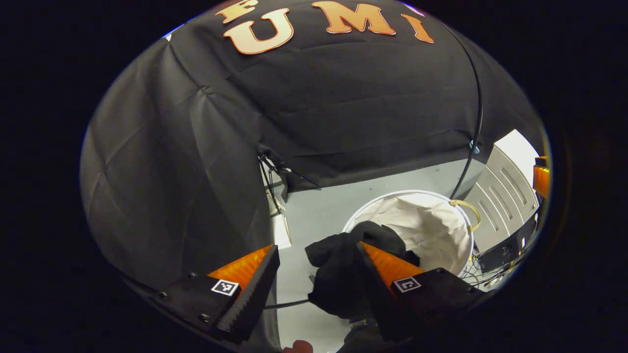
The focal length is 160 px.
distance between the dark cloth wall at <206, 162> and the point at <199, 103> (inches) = 13
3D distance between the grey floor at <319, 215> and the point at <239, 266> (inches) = 33
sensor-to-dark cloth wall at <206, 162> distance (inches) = 22
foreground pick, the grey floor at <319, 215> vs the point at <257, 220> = point at <257, 220>
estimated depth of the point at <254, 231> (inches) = 28
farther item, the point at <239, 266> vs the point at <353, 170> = point at <353, 170>
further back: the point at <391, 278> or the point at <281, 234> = point at <281, 234>
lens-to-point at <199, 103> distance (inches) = 20
